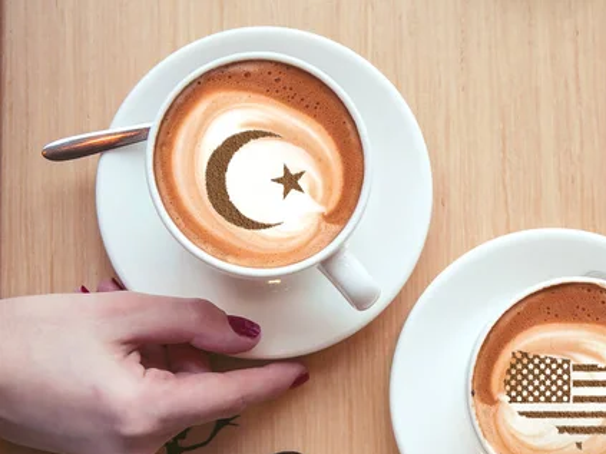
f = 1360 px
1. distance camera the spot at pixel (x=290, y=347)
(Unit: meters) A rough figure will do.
0.62 m
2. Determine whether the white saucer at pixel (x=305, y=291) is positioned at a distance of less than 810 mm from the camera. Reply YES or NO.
YES
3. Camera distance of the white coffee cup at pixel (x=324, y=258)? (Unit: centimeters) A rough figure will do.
57 cm
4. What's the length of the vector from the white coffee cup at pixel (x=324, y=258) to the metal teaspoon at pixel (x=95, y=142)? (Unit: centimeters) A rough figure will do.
12 cm
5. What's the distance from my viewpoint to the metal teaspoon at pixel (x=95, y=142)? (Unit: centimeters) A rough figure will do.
61 cm
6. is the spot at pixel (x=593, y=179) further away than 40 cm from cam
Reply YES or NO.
YES
